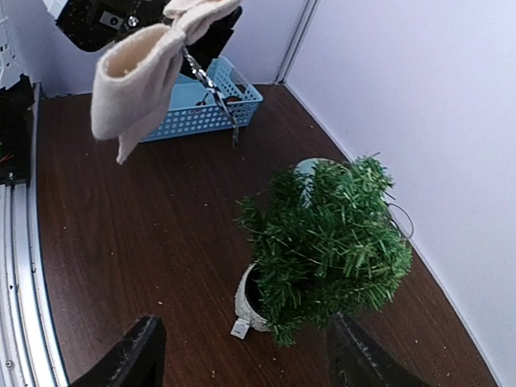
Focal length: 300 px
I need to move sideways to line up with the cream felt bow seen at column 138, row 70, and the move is 0.037 m left.
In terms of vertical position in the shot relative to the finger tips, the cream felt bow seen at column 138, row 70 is further up.
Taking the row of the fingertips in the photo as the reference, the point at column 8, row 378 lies below it.
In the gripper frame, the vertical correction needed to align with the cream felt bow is 0.080 m up.
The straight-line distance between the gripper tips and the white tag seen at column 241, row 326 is 0.308 m.
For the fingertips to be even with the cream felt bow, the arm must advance 0.040 m.
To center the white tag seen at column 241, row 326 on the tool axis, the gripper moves 0.002 m left and 0.244 m down.
